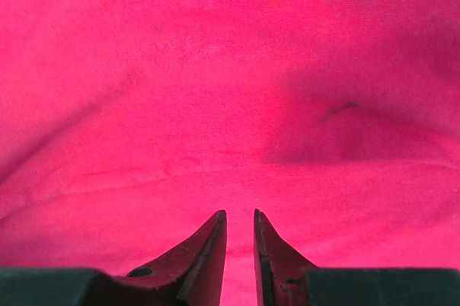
Input: Say whether the arm needs to shift left or right to align with the red cloth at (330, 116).
Output: right
Input: The red cloth — how far ahead of the fingertips along the approach axis in cm?
Output: 5 cm
